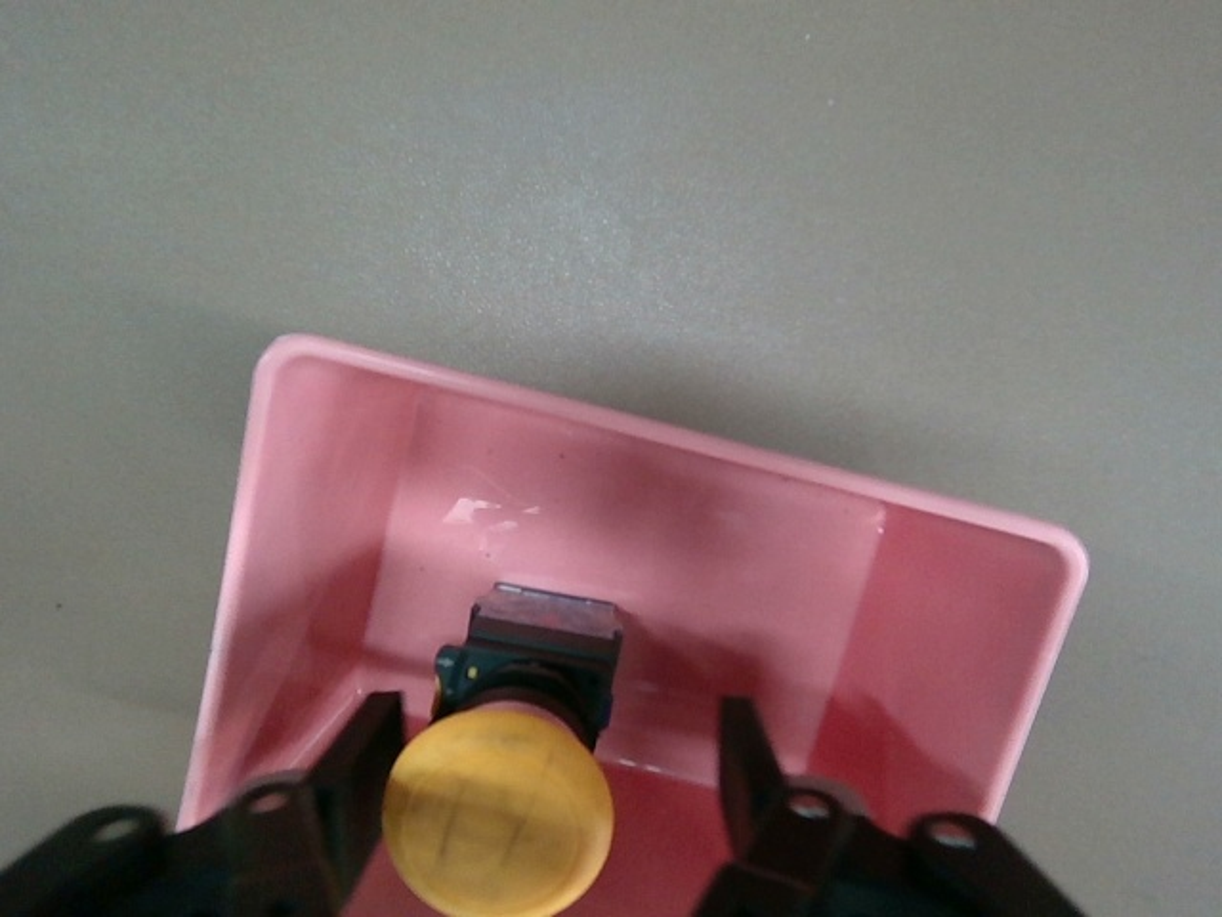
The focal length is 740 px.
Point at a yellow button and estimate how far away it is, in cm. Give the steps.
Position in the image: (499, 816)
Endpoints: (384, 812), (611, 812)
Apparent size = 611 - 384 = 227 px
Real size ≈ 3.7 cm
Depth = focal length × real size / apparent size = 740 × 3.7 / 227 = 12.1 cm
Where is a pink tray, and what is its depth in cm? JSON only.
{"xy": [888, 619], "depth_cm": 18.1}
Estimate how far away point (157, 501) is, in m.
0.20
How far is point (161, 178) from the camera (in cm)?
18.3
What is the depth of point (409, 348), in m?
0.19
